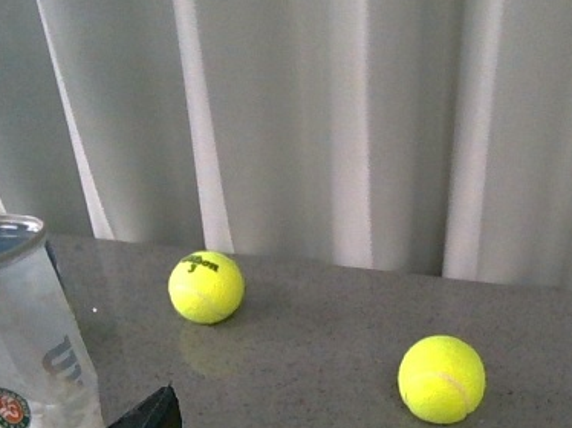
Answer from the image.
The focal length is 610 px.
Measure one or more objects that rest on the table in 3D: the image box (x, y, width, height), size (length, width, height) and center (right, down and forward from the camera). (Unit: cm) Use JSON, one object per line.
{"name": "yellow tennis ball", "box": [398, 335, 87, 90], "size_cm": [6.4, 3.8, 6.2], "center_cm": [11.7, 13.4, 44.5]}

